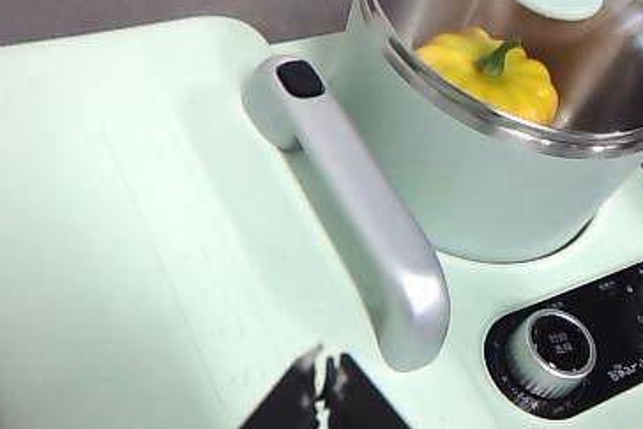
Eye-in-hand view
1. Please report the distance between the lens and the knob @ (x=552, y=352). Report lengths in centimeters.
Roughly 33.9 cm.
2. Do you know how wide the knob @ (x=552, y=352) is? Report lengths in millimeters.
Roughly 37 mm.
